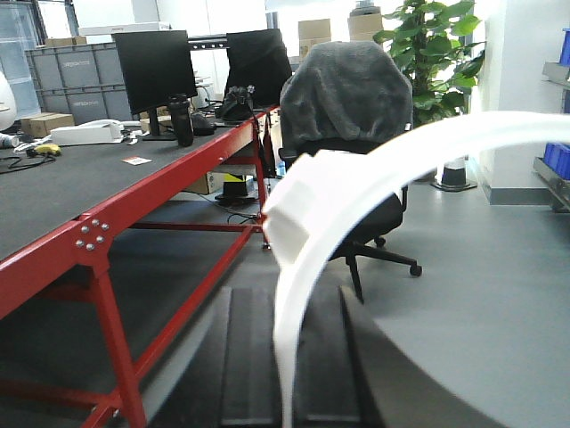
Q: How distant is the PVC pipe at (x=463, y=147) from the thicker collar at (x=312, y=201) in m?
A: 0.03 m
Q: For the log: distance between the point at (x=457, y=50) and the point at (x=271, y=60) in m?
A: 1.30 m
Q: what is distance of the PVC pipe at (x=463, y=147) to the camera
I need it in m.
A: 0.09 m
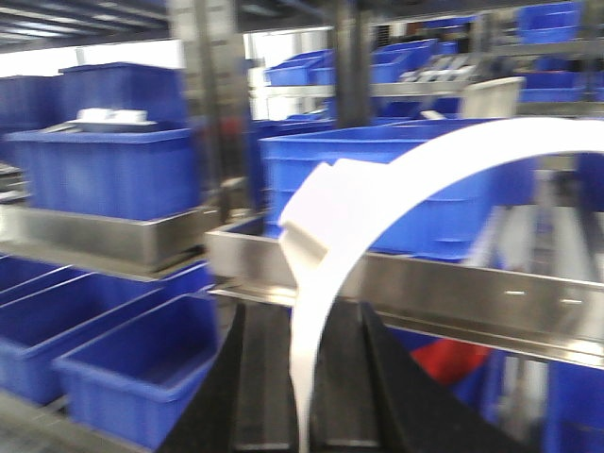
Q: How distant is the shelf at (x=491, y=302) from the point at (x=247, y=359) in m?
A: 0.56 m
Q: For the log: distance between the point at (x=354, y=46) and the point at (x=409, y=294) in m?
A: 0.68 m
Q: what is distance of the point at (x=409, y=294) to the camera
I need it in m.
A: 0.64 m
